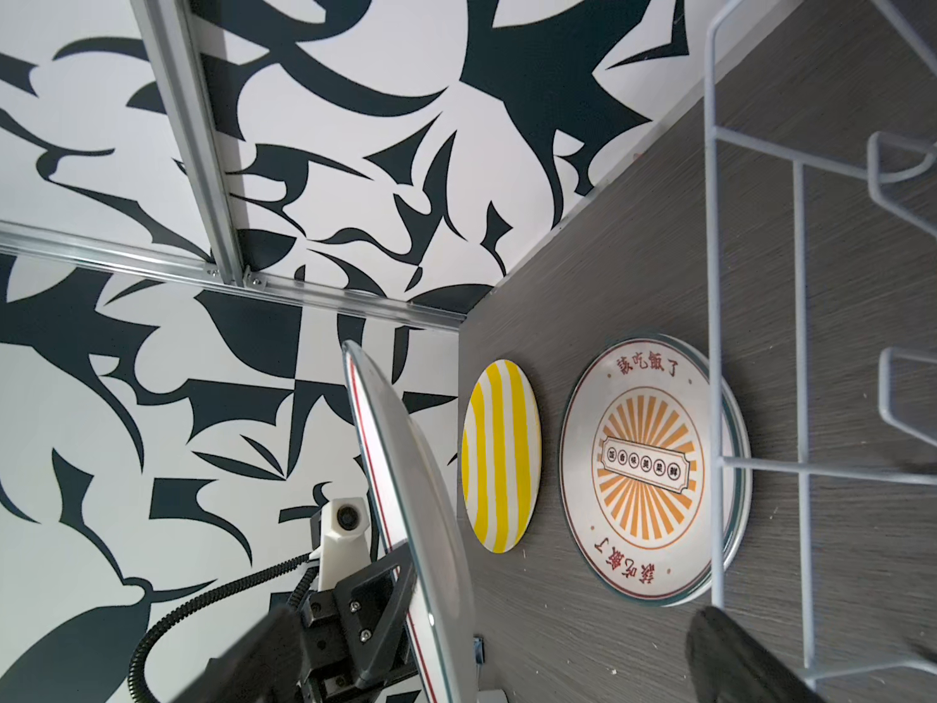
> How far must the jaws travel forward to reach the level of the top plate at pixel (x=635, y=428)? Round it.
Approximately 26 centimetres.
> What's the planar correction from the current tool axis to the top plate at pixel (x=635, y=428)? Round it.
Go 11 centimetres right and 11 centimetres down.
